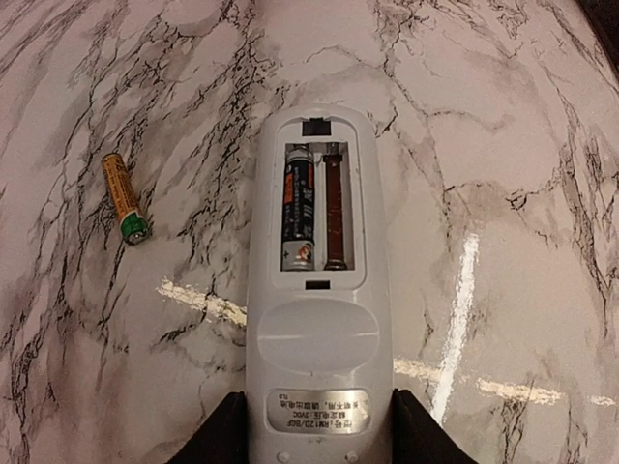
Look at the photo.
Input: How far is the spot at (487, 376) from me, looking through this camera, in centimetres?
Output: 10.2
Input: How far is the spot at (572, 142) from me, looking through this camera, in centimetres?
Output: 14.5
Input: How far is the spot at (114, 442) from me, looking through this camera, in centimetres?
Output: 8.8
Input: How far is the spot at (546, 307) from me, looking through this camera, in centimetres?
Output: 11.1
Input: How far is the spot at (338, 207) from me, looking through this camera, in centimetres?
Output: 10.1
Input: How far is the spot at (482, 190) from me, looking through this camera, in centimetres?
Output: 12.9
